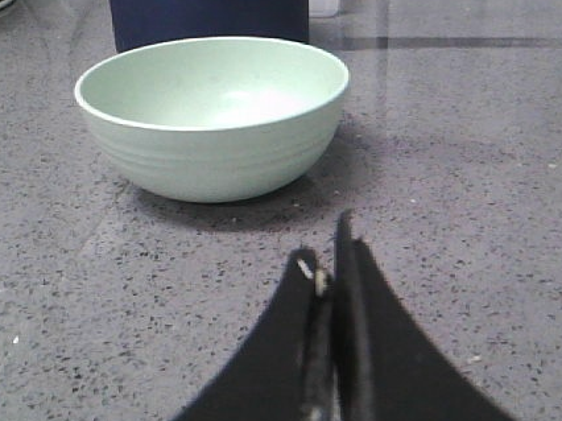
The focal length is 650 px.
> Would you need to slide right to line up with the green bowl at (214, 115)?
No.
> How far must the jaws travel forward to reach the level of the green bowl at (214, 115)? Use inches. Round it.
10
